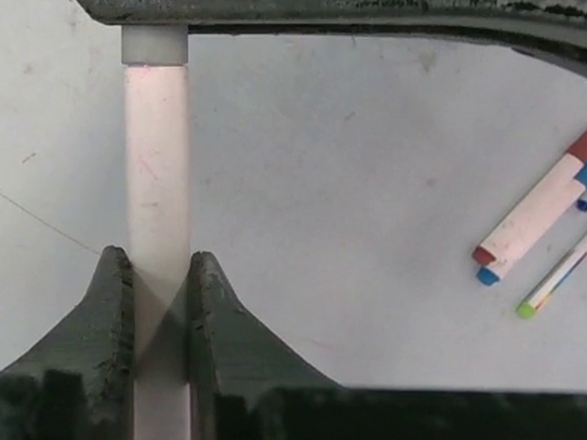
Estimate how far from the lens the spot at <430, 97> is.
Around 36.5 cm.

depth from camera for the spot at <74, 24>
24.0 cm.

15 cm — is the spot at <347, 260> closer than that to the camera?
no

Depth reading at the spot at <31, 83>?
Around 23.7 cm.

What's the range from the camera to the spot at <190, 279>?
12.7 cm or so.

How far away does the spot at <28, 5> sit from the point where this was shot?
Depth: 22.7 cm.

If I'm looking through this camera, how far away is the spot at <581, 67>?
Close to 12.1 cm.

